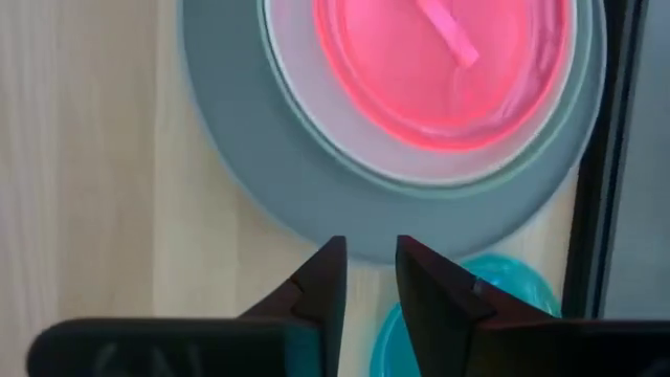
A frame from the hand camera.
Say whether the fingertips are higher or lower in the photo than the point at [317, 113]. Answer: lower
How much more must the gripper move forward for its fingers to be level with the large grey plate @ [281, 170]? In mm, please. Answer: 87mm
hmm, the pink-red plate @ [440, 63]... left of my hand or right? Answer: right
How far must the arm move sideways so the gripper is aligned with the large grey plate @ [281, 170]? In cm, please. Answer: 4.1cm to the left
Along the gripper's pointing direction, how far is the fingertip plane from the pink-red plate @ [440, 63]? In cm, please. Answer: 11.7cm
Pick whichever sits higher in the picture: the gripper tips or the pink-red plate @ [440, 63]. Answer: the pink-red plate @ [440, 63]
